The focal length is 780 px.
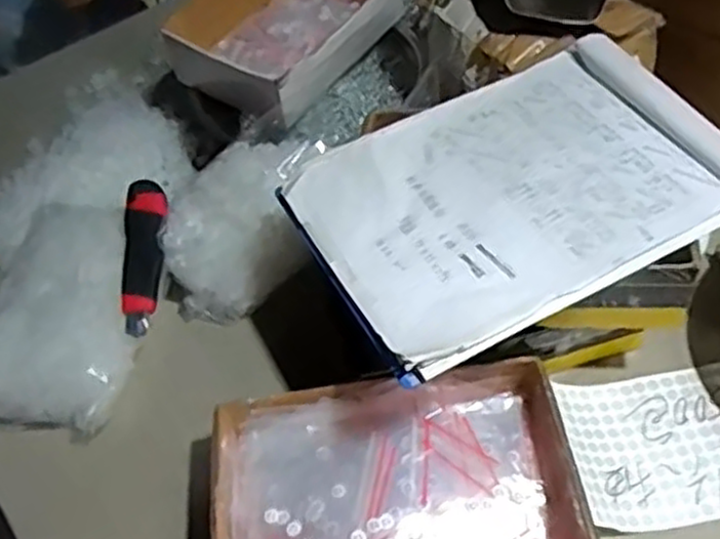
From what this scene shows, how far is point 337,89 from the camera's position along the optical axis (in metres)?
0.83

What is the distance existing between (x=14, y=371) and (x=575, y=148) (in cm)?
49.8

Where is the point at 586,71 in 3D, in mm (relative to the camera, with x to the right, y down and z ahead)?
(189, -166, 644)

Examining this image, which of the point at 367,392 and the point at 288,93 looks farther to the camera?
the point at 288,93

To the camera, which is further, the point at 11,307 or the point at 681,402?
the point at 11,307

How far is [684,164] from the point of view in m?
0.57

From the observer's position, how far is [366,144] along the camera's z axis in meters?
0.62

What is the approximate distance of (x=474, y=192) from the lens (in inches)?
22.61

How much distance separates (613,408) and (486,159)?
0.745 ft

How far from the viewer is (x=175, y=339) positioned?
739 mm

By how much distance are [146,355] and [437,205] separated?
0.32 metres

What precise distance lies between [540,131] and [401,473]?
0.28 m

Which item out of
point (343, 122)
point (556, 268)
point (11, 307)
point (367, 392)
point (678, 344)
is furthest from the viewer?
point (343, 122)

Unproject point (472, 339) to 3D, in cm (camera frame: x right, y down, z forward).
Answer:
(7.1, 4.4, 48.6)

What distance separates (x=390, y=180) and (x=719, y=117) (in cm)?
40.3

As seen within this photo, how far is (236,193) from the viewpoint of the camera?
0.72 metres

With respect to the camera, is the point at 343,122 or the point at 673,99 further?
the point at 343,122

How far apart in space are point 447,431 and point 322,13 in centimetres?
50.3

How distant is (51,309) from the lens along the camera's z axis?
681 mm

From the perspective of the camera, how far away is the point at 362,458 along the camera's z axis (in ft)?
1.84

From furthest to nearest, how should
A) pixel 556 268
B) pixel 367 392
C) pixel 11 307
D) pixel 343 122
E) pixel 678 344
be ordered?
pixel 343 122 → pixel 11 307 → pixel 678 344 → pixel 367 392 → pixel 556 268

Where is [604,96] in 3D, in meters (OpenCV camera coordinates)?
(0.194, -0.137, 0.612)

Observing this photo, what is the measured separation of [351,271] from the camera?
0.54 meters
